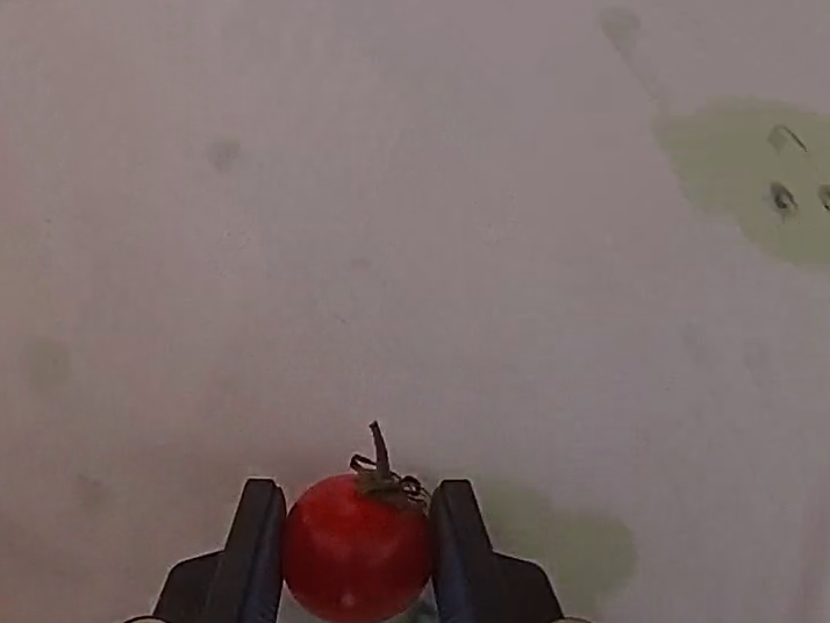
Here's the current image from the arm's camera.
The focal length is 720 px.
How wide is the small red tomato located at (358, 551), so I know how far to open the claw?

About 2.8 centimeters

